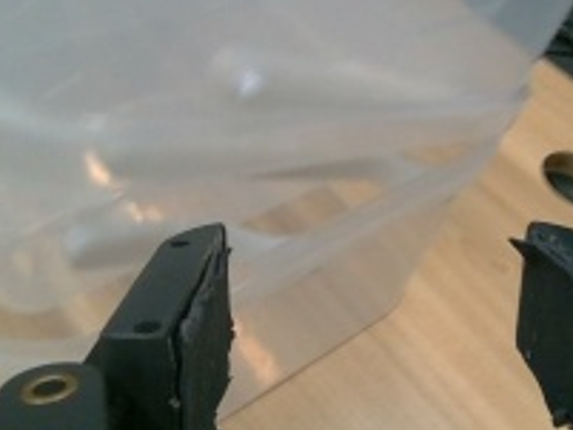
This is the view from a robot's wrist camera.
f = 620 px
depth diff the spot at pixel (434, 274) - the spot at pixel (246, 425): 2.4 inches
the spot at pixel (7, 405) vs the spot at pixel (486, 271) nearer: The spot at pixel (7, 405)
depth to the spot at pixel (563, 323): 3.3 inches
